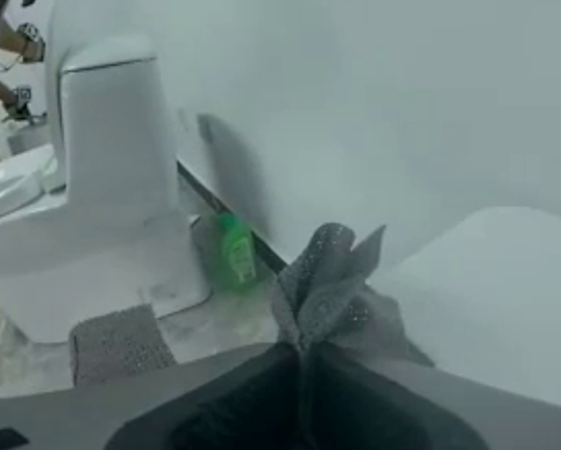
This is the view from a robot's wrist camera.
Q1. What's farther from the viewpoint: the toilet at <62, 207> or the cloth at <331, 269>?
A1. The toilet.

Q2. What's farther from the viewpoint: the point at <310, 114> or the point at <440, 170>?
A2. The point at <310, 114>.

Q3. What's farther from the viewpoint: the point at <52, 230> or the point at <407, 153>?
A3. The point at <52, 230>.

Q4. What's farther from the viewpoint: the point at <254, 56> or the point at <213, 141>?
A4. The point at <213, 141>.

Q5. If you stretched a string from the point at <213, 141> straight to the point at <254, 56>, how long would it be, in centimeters?
A5. 40.9 cm.

